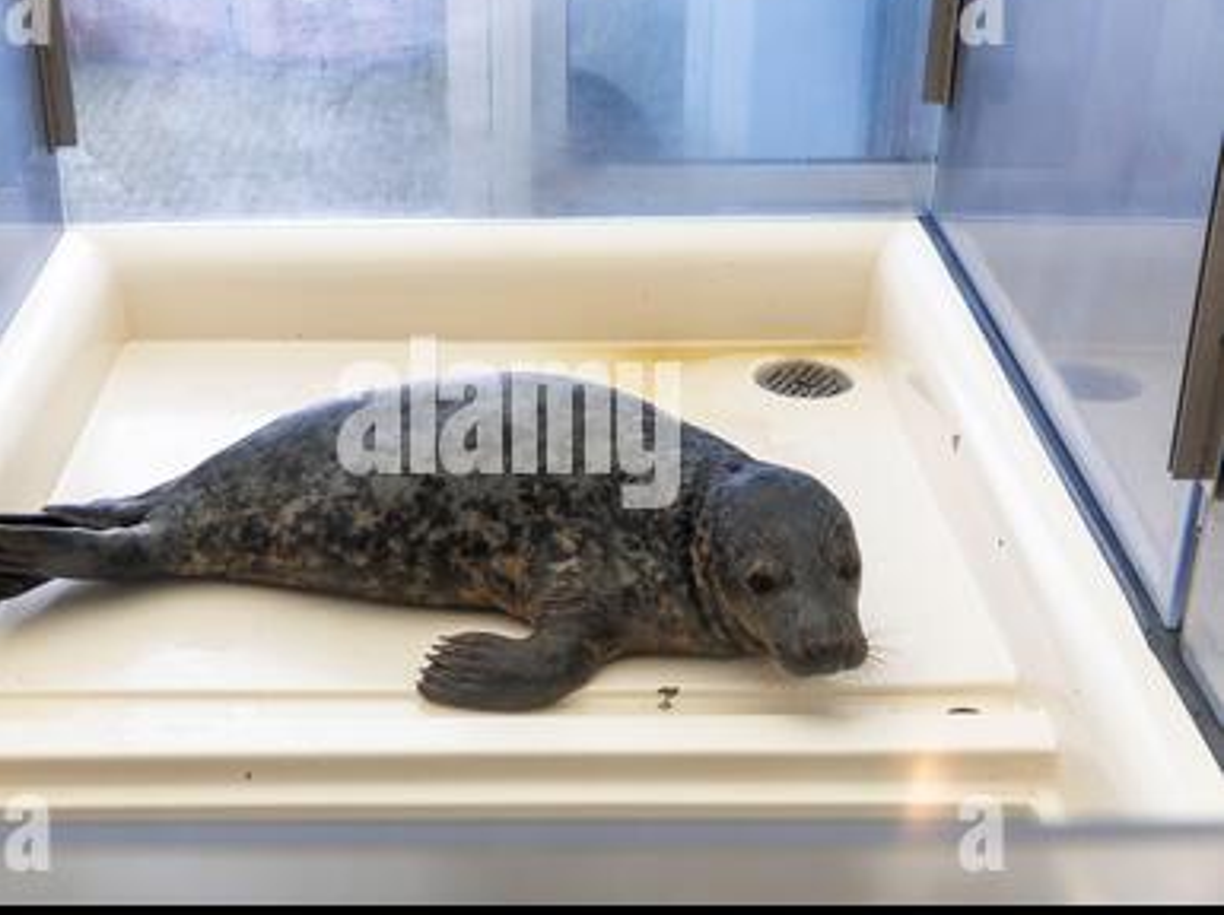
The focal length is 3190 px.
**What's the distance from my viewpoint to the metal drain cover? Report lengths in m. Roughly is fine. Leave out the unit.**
3.9

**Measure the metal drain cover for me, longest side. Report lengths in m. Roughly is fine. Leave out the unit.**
0.1

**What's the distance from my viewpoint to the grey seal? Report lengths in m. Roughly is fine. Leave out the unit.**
3.3

